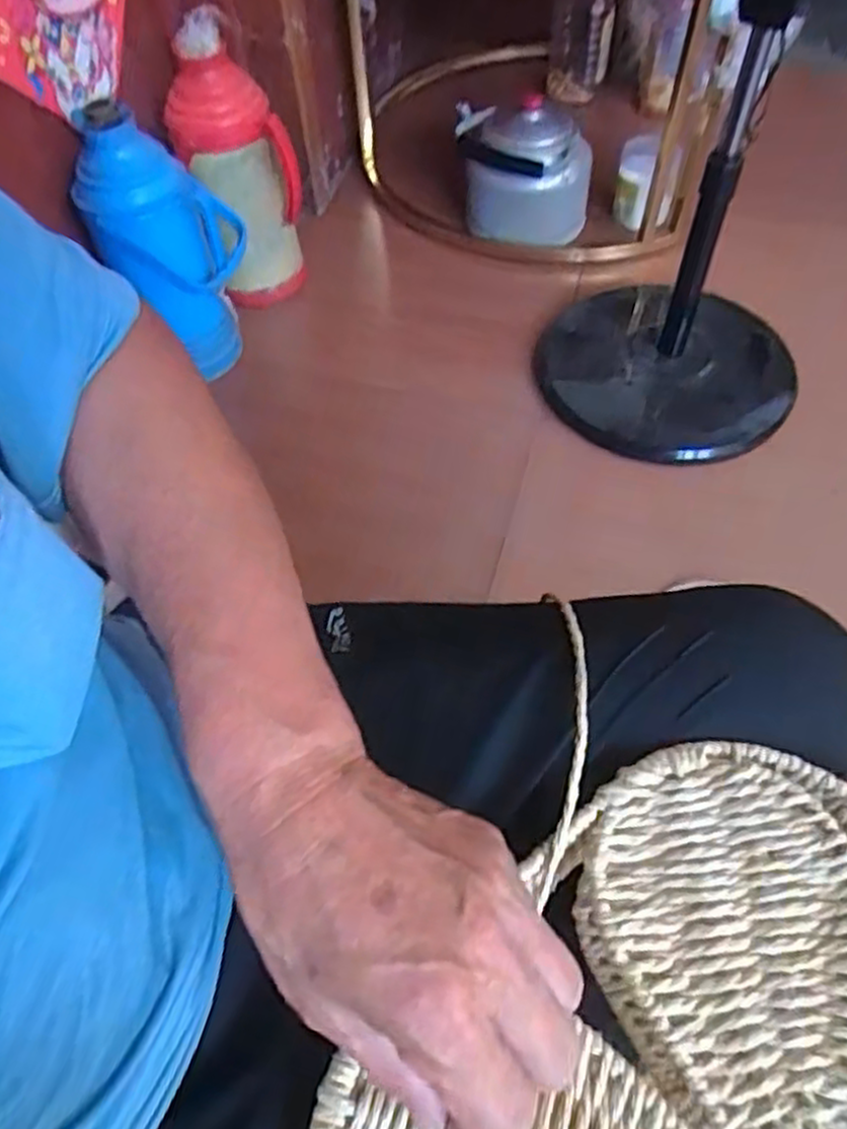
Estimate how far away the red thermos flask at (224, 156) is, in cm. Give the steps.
Endpoints: (182, 16), (292, 294)
True span ≈ 44.3 cm
Span in pixels = √((292 − 182)² + (294 − 16)²) = 299 px
Focal length ≈ 750 px
Distance from the camera = focal length × true span ÷ span in pixels = 750 × 44.3 ÷ 299 = 111.1 cm
